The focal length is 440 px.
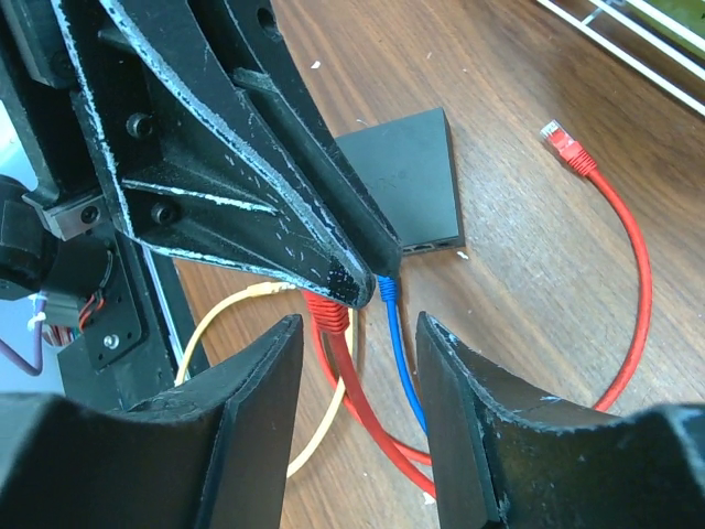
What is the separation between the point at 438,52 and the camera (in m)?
0.351

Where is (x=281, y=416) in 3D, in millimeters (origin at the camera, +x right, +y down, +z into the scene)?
(-20, 37, 110)

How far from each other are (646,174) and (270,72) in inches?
10.10

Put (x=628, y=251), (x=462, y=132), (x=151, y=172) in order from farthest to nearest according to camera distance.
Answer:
1. (x=462, y=132)
2. (x=628, y=251)
3. (x=151, y=172)

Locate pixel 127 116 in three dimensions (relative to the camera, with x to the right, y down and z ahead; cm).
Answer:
(-6.6, -4.4, 12.0)

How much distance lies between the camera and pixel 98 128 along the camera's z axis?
116 millimetres

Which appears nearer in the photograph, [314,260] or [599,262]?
[314,260]

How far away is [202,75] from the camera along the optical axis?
10.4 cm

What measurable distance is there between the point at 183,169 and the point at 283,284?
0.217 m

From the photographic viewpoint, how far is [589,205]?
0.919 ft

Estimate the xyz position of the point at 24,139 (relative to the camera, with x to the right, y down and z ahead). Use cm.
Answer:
(-9.6, -3.8, 12.2)

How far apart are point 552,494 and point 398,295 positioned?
268mm

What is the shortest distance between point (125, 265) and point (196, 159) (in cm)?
34.9

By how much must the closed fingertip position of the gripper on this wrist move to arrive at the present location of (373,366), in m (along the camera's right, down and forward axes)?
(0.011, 0.051, 0.164)

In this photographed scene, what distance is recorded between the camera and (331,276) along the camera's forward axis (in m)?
0.129

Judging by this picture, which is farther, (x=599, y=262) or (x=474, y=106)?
(x=474, y=106)

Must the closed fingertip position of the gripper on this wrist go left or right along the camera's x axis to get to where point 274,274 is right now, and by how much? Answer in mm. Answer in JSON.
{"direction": "left", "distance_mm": 26}

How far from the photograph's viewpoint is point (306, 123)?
121 millimetres

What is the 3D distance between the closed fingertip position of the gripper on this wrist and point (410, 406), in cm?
16.8

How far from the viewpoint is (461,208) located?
1.029 feet

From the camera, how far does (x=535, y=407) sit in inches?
2.80

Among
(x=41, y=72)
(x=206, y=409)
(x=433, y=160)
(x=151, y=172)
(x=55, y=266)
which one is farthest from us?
(x=55, y=266)

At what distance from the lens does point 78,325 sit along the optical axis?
0.436 meters

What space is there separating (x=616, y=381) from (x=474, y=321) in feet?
0.293

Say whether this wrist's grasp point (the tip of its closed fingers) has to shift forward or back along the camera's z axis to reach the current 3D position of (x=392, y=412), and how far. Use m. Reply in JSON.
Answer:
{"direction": "forward", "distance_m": 0.151}

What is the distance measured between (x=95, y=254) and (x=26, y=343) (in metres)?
0.150

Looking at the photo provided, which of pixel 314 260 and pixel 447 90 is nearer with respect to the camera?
pixel 314 260
